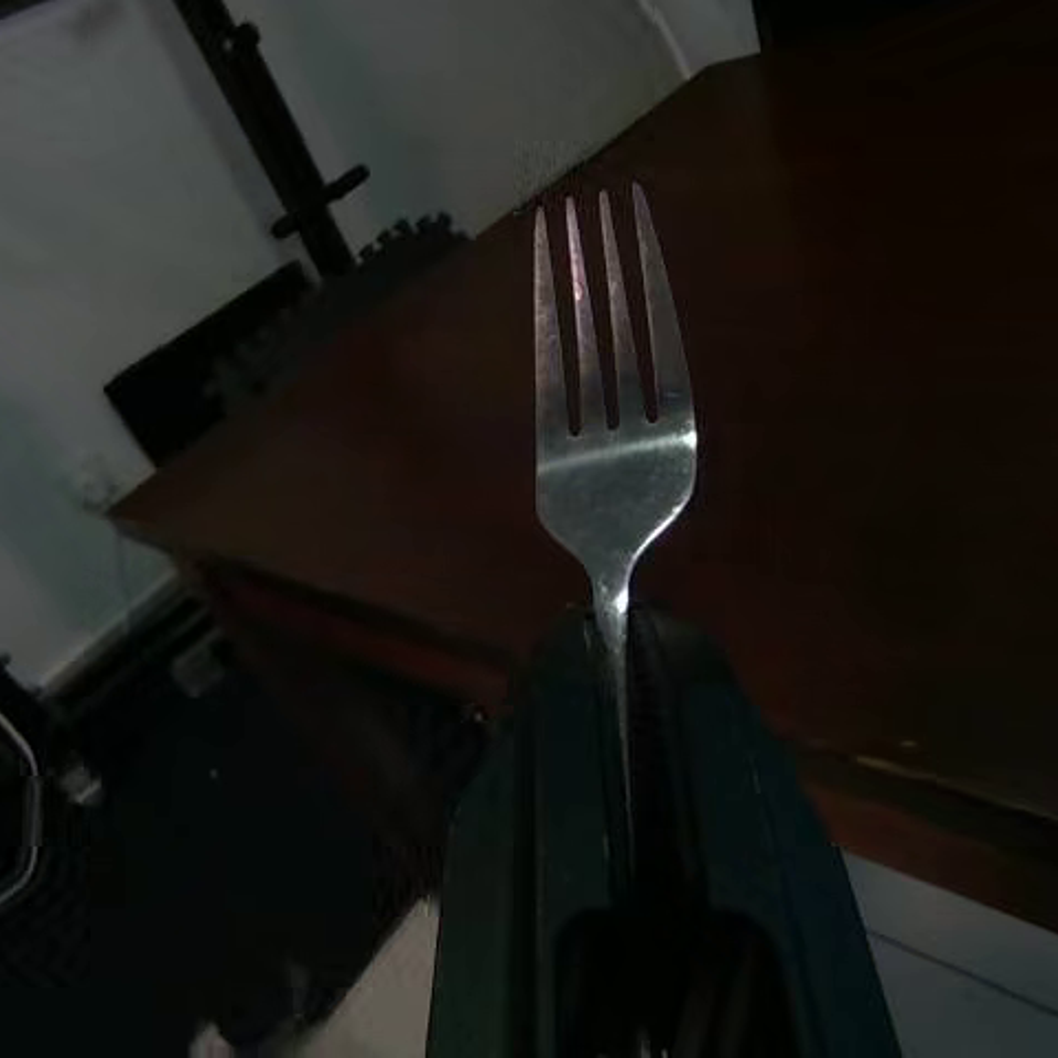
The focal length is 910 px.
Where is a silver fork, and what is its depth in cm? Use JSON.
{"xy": [613, 483], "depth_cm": 11.8}
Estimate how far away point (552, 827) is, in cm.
7.3
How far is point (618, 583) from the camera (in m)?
0.11
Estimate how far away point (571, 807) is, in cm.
7.4
